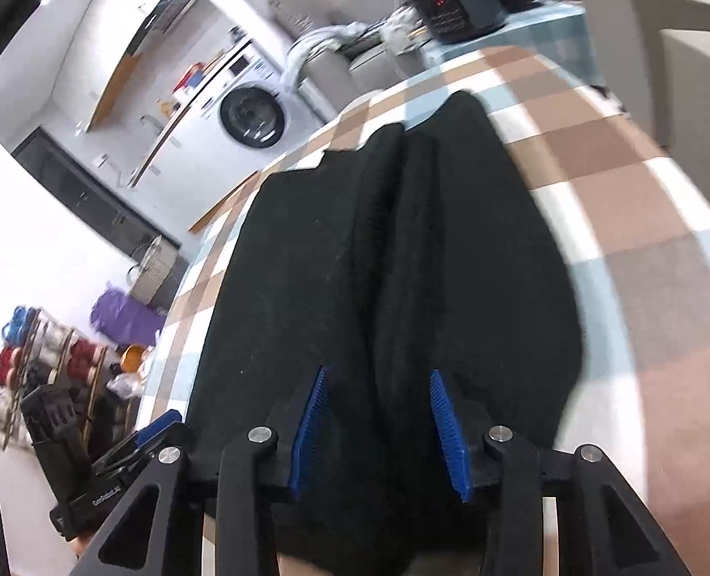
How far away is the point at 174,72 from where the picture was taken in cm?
193.1

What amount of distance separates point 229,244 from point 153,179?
2.871m

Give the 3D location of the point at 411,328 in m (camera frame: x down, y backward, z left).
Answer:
(0.020, -0.153, -0.028)

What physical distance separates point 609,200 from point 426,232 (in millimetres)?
124

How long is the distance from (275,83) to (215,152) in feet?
2.717

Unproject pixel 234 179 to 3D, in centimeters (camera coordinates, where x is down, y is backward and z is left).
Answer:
(-96.4, -250.0, 107.7)

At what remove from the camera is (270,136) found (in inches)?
79.23

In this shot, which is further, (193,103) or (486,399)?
(193,103)

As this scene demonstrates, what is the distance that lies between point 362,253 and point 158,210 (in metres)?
3.401

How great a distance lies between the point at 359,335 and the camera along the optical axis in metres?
0.170

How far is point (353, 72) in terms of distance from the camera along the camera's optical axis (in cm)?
145.8

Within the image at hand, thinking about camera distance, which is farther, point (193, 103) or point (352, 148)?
point (193, 103)

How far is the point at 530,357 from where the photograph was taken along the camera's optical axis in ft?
0.410

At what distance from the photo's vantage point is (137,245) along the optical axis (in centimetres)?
290.9

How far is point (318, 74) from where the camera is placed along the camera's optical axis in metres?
1.476

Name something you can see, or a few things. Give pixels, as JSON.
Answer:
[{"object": "garment", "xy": [314, 253]}]

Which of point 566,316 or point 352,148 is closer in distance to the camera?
point 566,316

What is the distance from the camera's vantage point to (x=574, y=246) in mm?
145
